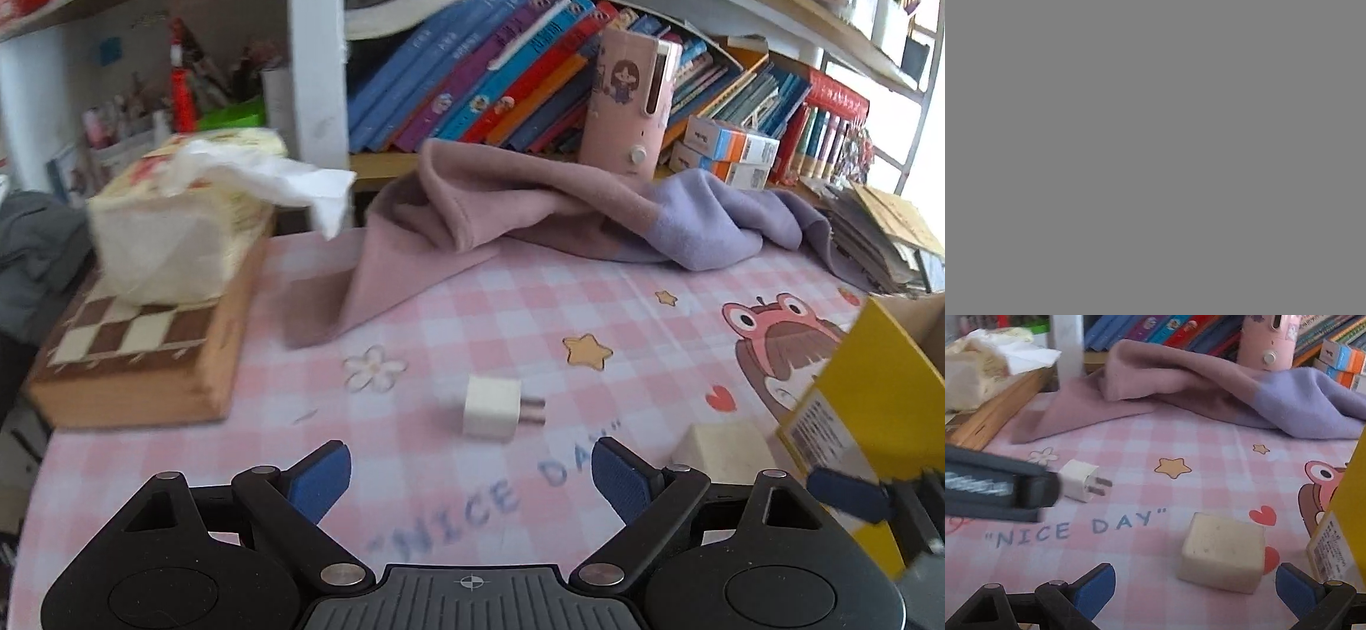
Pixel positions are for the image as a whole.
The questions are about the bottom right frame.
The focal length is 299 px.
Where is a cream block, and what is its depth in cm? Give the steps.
Position in the image: (1219, 554)
Edge pixels: (1183, 544), (1264, 561)
Span in the image = sqrt((1264 - 1183)^2 + (561 - 544)^2) = 83 px
True span ≈ 5.3 cm
Depth = focal length * true span / span in the image = 299 * 5.3 / 83 = 19.1 cm
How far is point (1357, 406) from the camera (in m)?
0.368
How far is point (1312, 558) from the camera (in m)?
0.214
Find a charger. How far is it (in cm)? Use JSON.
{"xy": [1079, 480], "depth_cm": 23.1}
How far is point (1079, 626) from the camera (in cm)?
6.4
